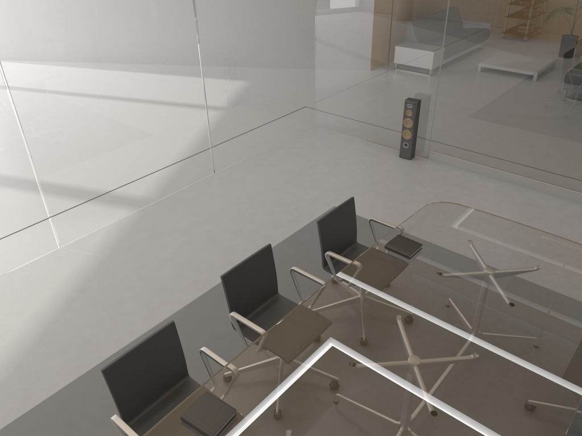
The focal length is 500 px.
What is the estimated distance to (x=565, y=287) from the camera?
287 centimetres

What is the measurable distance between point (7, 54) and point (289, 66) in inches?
128

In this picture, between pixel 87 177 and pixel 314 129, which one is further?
pixel 314 129

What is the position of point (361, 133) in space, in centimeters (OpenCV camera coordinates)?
(90, -109, 649)

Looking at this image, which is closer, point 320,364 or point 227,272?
point 320,364

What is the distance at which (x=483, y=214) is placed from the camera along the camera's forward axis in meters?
3.55

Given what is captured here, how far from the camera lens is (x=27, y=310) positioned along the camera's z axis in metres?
3.88

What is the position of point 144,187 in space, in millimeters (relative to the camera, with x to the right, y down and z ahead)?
(-1479, -313, 5092)

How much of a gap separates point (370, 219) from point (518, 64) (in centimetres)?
250

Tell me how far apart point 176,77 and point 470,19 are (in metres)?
2.96

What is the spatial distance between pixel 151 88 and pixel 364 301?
10.2ft

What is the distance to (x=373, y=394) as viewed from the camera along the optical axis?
2.28 meters

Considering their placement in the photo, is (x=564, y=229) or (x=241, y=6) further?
(x=241, y=6)

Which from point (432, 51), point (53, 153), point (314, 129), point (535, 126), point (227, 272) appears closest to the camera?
point (227, 272)

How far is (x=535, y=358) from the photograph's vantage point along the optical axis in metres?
2.43

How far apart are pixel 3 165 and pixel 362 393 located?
332 cm

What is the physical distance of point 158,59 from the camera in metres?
4.72

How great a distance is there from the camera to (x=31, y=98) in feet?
13.0

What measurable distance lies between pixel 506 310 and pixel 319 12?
4619 mm

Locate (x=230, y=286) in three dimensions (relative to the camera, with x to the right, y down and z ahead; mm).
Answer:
(-356, 406, 2963)

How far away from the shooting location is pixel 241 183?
5.57 metres

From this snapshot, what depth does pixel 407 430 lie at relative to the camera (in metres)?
2.12

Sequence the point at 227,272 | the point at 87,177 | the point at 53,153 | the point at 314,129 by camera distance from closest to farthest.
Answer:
the point at 227,272, the point at 53,153, the point at 87,177, the point at 314,129
